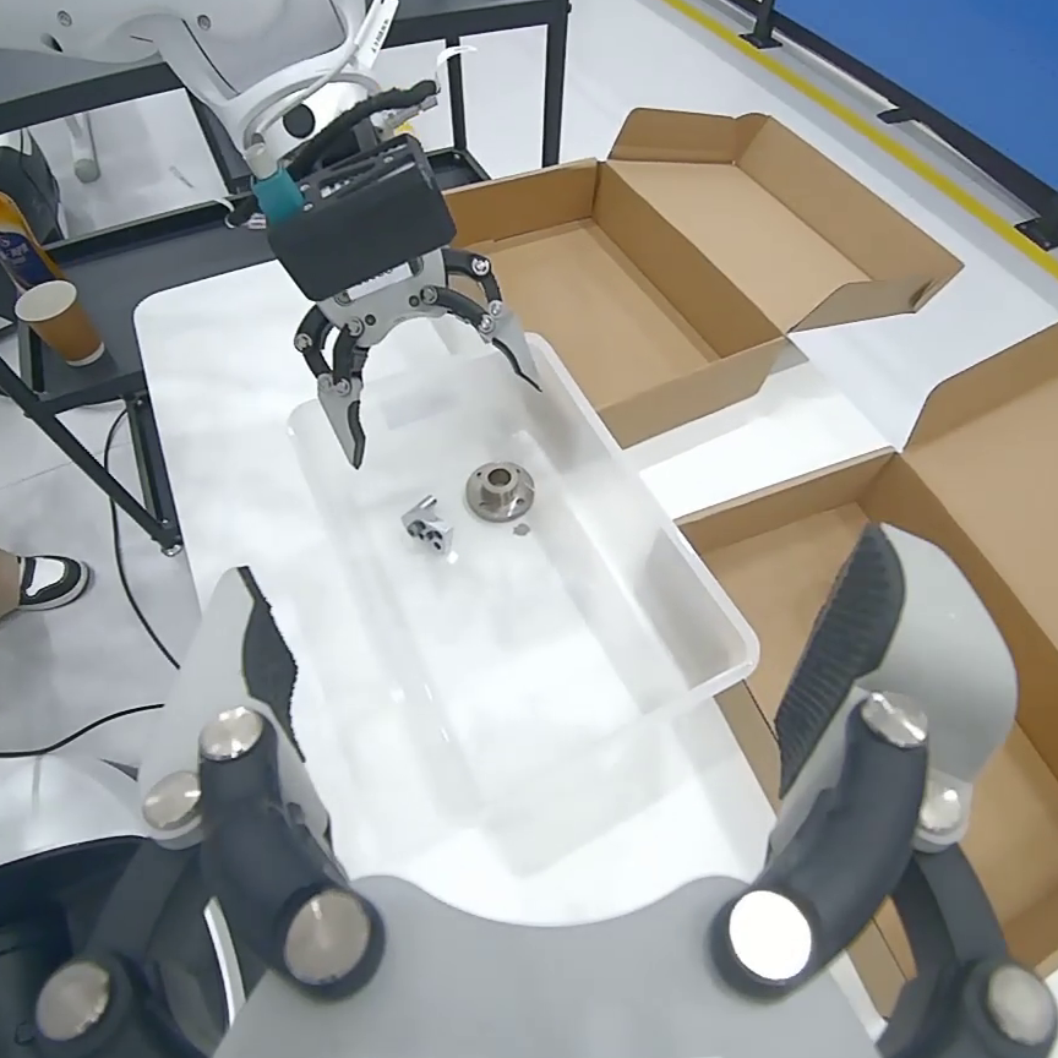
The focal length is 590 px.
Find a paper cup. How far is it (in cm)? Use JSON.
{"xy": [52, 307], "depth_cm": 73.5}
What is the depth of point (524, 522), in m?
0.472
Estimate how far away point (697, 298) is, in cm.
58.7
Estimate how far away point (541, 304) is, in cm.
60.2
